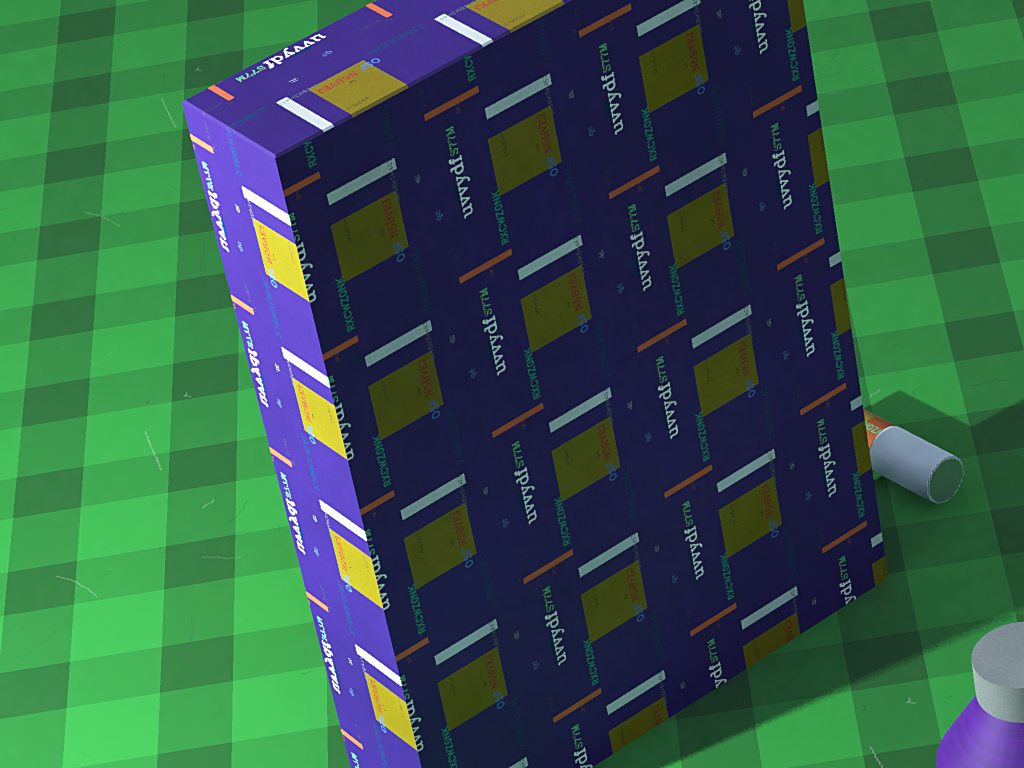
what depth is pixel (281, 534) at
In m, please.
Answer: The depth is 1.48 m.
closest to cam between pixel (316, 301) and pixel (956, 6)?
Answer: Going with pixel (316, 301).
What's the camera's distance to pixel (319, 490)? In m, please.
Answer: The camera is 1.25 m from pixel (319, 490).
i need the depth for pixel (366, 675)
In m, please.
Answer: 1.29 m.
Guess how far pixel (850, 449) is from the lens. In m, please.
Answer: Somewhere near 1.36 m.
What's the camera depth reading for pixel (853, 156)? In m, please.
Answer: 1.62 m.
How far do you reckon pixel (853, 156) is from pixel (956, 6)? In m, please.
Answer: 0.12 m or so.
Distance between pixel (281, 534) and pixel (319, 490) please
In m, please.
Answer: I'd say 0.23 m.
